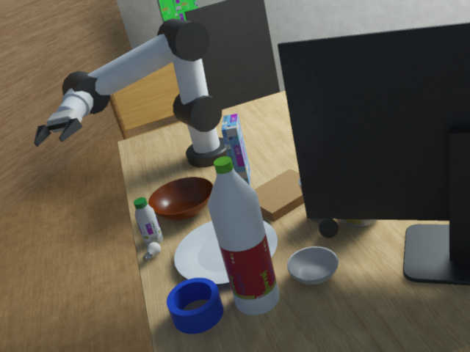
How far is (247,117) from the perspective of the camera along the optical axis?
1.75 meters

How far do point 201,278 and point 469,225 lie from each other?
50.6 centimetres

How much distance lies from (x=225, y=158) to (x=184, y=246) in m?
0.38

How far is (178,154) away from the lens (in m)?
1.62

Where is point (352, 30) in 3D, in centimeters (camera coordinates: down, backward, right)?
(-97.4, -343.1, 78.7)

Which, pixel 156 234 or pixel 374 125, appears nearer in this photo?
pixel 374 125

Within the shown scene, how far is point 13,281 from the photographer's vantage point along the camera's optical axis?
2.69 m

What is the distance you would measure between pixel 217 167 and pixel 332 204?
0.29m

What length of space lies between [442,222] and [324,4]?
265.8cm

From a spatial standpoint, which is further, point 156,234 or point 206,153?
point 206,153

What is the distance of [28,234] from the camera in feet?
10.10

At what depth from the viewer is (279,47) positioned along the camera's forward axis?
870 millimetres

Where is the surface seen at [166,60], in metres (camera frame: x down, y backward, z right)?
(-0.312, -1.384, -0.185)

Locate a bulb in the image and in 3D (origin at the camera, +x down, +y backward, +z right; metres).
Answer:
(152,251), at (0.173, -1.166, -0.188)

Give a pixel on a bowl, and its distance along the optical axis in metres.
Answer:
[181,198], 1.368 metres

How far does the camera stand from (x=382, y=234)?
3.564 feet

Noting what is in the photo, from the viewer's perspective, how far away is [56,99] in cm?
369.4

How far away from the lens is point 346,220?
44.15 inches

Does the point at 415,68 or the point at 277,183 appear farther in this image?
the point at 277,183
